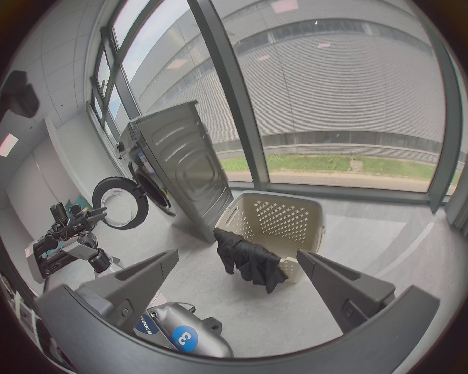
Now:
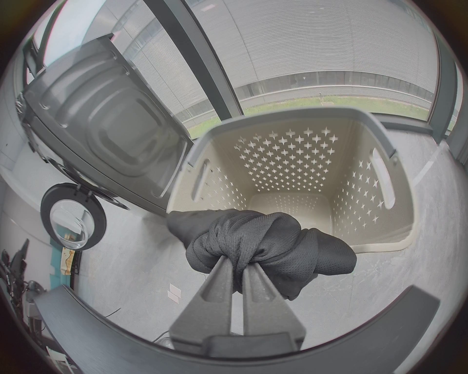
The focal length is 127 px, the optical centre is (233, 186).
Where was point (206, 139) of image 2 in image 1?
[240, 197]
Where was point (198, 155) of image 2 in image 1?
[234, 204]
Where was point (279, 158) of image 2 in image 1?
[277, 216]
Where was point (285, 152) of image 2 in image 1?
[280, 214]
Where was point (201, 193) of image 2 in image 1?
[230, 223]
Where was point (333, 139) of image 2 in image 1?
[306, 213]
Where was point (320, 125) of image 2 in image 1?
[300, 205]
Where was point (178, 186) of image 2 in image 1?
[222, 217]
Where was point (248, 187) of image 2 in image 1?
[257, 228]
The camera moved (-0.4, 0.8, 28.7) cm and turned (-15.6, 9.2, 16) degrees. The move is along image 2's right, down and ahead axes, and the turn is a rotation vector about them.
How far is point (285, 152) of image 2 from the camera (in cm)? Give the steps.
In image 1: (280, 214)
Lens distortion: small
With the camera's turn undone = (280, 214) rotated by (15.6, -9.2, -16) degrees = (259, 168)
Parallax in x = 259 - 285 = -26 px
Pixels from centre = 259 - 233 = 26 px
Depth = (focal length · move right - pixels from centre · move ahead) / parallax = (127 · (-0.4) - 26 · 28.7) / (-26) = (-50.8 - 746.2) / (-26) = -797 / (-26) = 30.7 cm
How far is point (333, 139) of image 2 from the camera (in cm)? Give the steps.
In image 1: (306, 213)
Lens distortion: too large to triangulate
Depth by eye ≈ 22.7 cm
